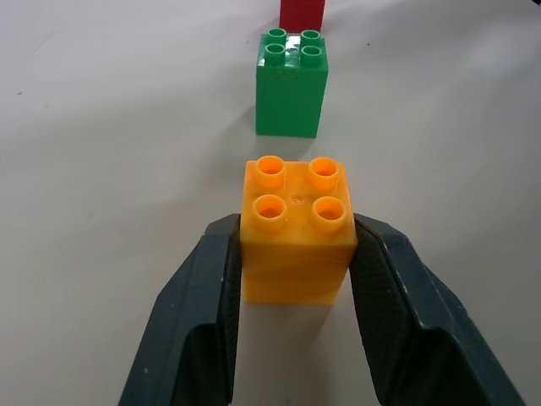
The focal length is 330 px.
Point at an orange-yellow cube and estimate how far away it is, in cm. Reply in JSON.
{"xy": [297, 229], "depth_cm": 8.9}
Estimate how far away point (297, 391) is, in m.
0.091
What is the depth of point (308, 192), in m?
0.098
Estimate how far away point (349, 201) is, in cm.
9.6
